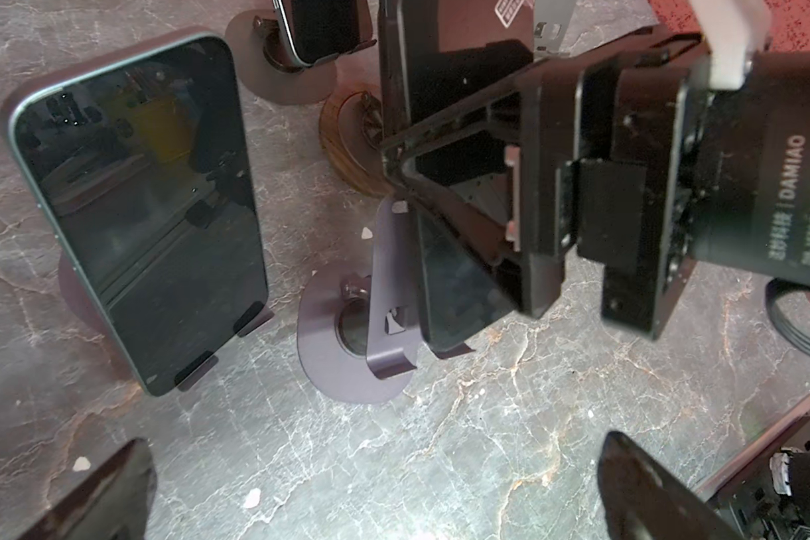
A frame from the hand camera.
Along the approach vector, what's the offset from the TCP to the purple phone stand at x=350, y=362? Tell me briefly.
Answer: Still 14.3 centimetres.
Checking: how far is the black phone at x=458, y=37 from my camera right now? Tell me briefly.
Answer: It's 17.0 centimetres away.
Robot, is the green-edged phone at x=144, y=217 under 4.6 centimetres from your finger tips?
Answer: No
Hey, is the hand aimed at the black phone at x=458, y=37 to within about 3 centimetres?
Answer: No
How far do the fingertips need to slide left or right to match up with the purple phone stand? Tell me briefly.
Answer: I'd say 1.3 centimetres left.
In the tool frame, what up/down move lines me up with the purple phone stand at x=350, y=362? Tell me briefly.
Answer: It's 11.5 centimetres down.
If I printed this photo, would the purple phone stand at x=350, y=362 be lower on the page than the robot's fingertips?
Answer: No.
